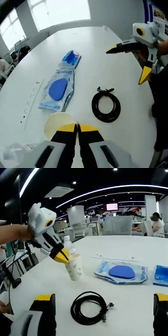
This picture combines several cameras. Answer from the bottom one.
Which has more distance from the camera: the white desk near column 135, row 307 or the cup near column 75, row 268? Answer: cup
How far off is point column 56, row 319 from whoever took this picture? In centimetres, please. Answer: 19.5
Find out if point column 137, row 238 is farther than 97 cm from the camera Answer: no
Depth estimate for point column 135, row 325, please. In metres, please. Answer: 0.118
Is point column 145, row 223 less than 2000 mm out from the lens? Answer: yes
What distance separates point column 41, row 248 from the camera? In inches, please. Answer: 8.6
